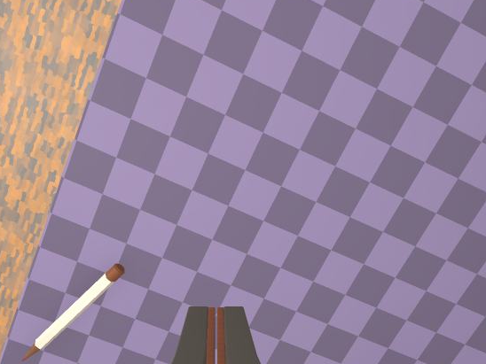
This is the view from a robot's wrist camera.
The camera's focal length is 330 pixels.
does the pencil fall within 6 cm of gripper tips no
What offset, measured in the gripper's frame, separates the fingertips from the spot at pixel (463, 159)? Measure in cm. 14.2 to the right, then 5.3 up, then 8.0 forward
